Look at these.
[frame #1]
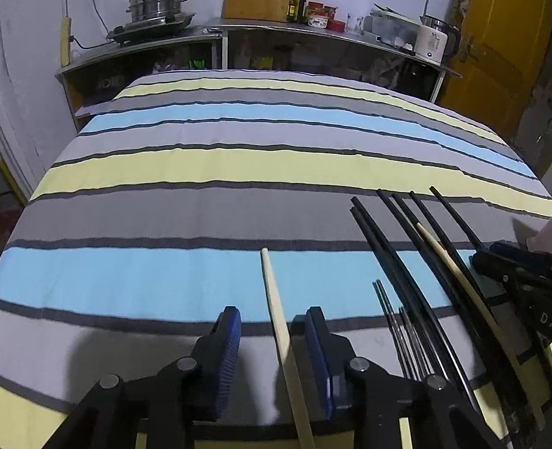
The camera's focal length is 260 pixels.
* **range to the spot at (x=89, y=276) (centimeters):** 12.5
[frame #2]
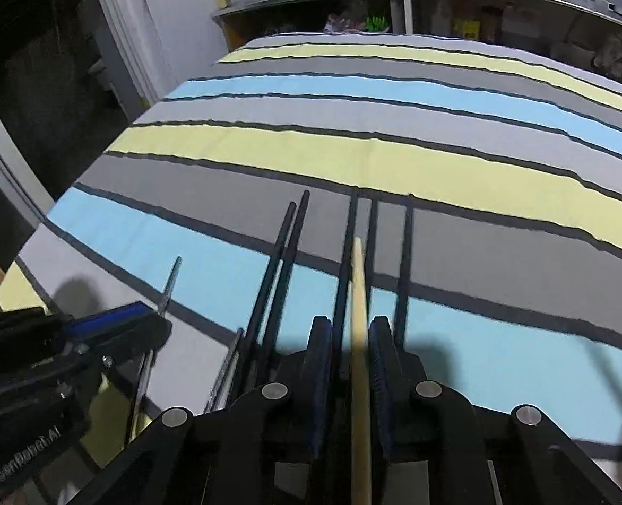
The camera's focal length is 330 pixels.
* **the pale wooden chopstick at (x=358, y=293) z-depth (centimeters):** 13.8
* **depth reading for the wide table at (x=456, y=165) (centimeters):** 17.6
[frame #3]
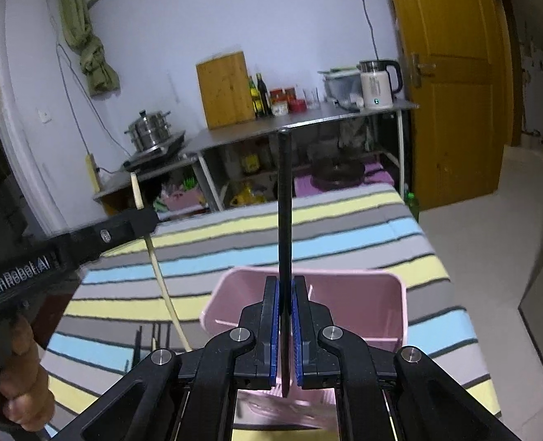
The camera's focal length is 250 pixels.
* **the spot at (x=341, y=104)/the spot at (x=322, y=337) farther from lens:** spot at (x=341, y=104)
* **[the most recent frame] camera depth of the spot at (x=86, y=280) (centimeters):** 50.7
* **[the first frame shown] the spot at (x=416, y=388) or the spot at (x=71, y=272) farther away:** spot at (x=71, y=272)
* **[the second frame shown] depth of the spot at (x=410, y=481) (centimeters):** 9.1
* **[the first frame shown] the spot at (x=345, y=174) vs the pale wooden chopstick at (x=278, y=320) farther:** spot at (x=345, y=174)
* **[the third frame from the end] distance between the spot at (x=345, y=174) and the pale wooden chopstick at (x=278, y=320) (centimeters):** 13.3
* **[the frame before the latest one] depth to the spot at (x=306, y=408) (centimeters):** 7.6
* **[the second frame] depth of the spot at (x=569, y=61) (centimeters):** 78.9
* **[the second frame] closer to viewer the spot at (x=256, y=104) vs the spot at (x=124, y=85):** spot at (x=256, y=104)
